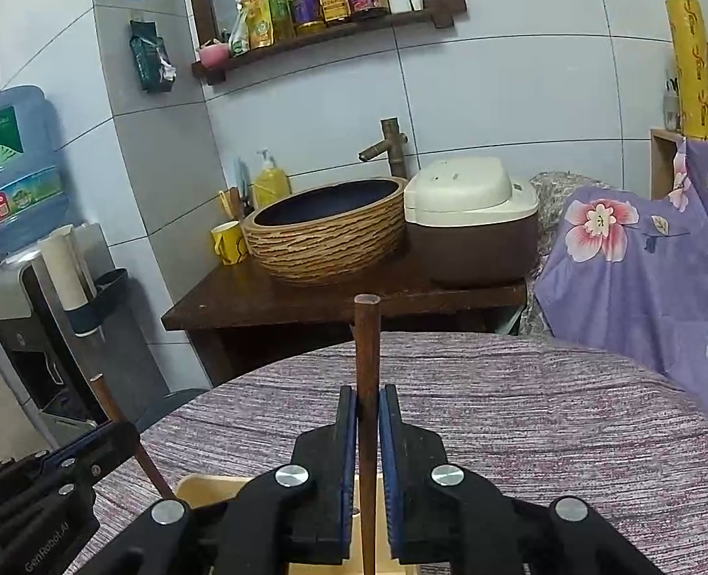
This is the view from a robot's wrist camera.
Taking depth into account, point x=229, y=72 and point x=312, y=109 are 0.29 meters apart.
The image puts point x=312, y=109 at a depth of 1.05 meters.
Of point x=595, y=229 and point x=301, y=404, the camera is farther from point x=595, y=229.
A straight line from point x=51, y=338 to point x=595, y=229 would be 1.13 meters long.
